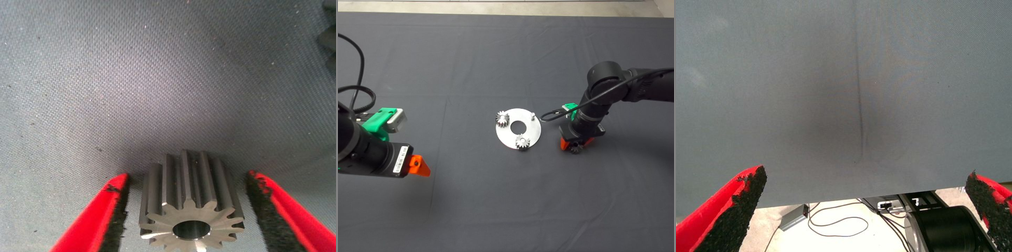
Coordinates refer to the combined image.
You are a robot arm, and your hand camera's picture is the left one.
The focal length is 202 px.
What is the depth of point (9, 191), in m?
0.10
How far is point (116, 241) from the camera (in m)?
0.07
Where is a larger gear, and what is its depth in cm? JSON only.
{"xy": [189, 207], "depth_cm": 7.0}
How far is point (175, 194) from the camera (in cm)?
7.4
